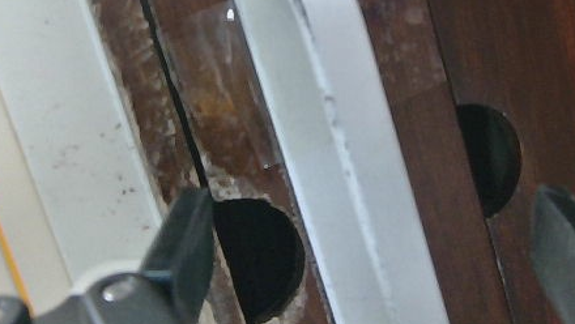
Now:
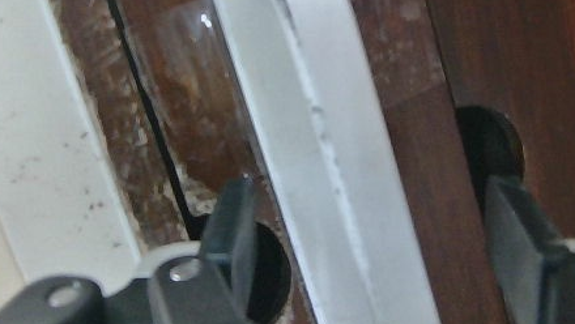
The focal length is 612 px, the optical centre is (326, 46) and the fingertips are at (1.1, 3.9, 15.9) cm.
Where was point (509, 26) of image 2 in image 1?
[505, 30]
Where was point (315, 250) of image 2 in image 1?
[327, 233]
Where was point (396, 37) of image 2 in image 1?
[401, 39]
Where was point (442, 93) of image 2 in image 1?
[443, 92]
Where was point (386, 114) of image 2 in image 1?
[392, 110]
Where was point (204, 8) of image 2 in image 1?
[227, 11]
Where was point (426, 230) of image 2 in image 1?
[431, 220]
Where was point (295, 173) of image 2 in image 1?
[309, 161]
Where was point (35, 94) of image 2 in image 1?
[76, 88]
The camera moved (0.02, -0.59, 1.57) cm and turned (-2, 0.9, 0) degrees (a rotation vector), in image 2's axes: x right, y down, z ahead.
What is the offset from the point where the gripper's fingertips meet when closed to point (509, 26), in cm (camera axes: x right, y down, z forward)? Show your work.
Match in image 1: (505, 30)
Lens distortion: small
With the camera's turn undone = (505, 30) rotated by (2, -0.9, 0) degrees = (495, 9)
Parallax in y = 9 - 26 = -17 px
Pixels from centre = 9 - 46 = -37 px
Depth = (focal length * move down - pixels from centre * move ahead) / parallax = (612 * (-0.59) - (-37) * 1.57) / (-17) = (-361.08 - (-58.09)) / (-17) = -302.99 / (-17) = 17.8 cm
Right of the camera = (x - centre x) * depth / focal length = (509 - 326) * 17.8 / 612 = 5.3 cm
Down from the camera = (y - centre y) * depth / focal length = (26 - 46) * 17.8 / 612 = -0.6 cm
From the fingertips = (right, down, depth) - fingertips = (5.3, -0.6, 17.8) - (1.1, 3.9, 15.9) = (4.2, -4.5, 1.9) cm
Would closing now pinch that exact spot? no
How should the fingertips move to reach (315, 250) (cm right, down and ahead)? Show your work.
Match in image 1: (327, 233)
Lens distortion: small
With the camera's turn undone = (327, 233) rotated by (2, -0.9, 0) degrees = (317, 210)
Parallax in y = 210 - 250 = -40 px
Pixels from centre = 210 - 46 = 164 px
Depth = (focal length * move down - pixels from centre * move ahead) / parallax = (612 * (-0.59) - 164 * 1.57) / (-40) = (-361.08 - 257.48) / (-40) = -618.56 / (-40) = 15.5 cm
Right of the camera = (x - centre x) * depth / focal length = (315 - 326) * 15.5 / 612 = -0.3 cm
Down from the camera = (y - centre y) * depth / focal length = (250 - 46) * 15.5 / 612 = 5.2 cm
From the fingertips = (right, down, depth) - fingertips = (-0.3, 5.2, 15.5) - (1.1, 3.9, 15.9) = (-1.4, 1.3, -0.4) cm
Would closing now pinch that exact spot? maybe
